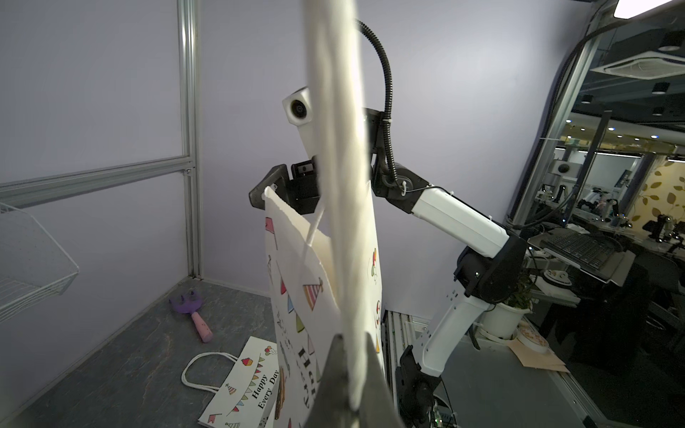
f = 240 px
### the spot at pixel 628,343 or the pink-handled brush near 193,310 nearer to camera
the pink-handled brush near 193,310

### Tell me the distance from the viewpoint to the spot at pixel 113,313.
about 61.1 cm

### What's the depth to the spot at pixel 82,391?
about 49.1 cm

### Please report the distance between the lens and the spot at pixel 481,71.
about 62.6 cm

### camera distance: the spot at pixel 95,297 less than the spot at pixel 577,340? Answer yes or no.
yes

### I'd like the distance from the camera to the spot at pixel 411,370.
about 50.8 cm

